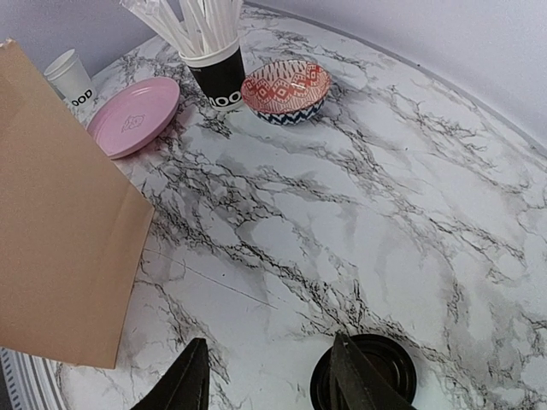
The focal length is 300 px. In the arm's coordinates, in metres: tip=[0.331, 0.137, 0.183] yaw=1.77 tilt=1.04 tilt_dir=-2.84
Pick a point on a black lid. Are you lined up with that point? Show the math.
Black lid: at (391, 362)
Where the gripper would land if lowered vertically: (301, 364)
Offset right in the image ≈ 0.078 m
Offset up in the image ≈ -0.008 m
Image right, in the arm's axes = (cos(yaw), sin(yaw)) = (cos(1.77), sin(1.77)) = (-0.198, 0.980)
Image up, in the arm's axes = (-sin(yaw), cos(yaw)) = (-0.980, -0.198)
Move = offset right · image right + offset up · image up = 0.078 · (-0.198, 0.980) + (-0.008) · (-0.980, -0.198) = (-0.008, 0.078) m
New position = tip + move = (0.331, 0.137) + (-0.008, 0.078) = (0.323, 0.215) m
Distance to move = √((-0.008)² + 0.078²) = 0.078 m
Lined up (within 0.02 m)? 0.078 ≥ 0.02, so no
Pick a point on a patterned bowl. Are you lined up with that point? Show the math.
Patterned bowl: at (285, 91)
Where the gripper would land if lowered vertically: (301, 364)
Offset right in the image ≈ 0.004 m
Offset up in the image ≈ 0.352 m
Image right, in the arm's axes = (cos(yaw), sin(yaw)) = (cos(1.77), sin(1.77)) = (-0.198, 0.980)
Image up, in the arm's axes = (-sin(yaw), cos(yaw)) = (-0.980, -0.198)
Move = offset right · image right + offset up · image up = 0.004 · (-0.198, 0.980) + 0.352 · (-0.980, -0.198) = (-0.346, -0.066) m
New position = tip + move = (0.331, 0.137) + (-0.346, -0.066) = (-0.015, 0.071) m
Distance to move = √((-0.346)² + (-0.066)²) = 0.352 m
Lined up (within 0.02 m)? 0.352 ≥ 0.02, so no
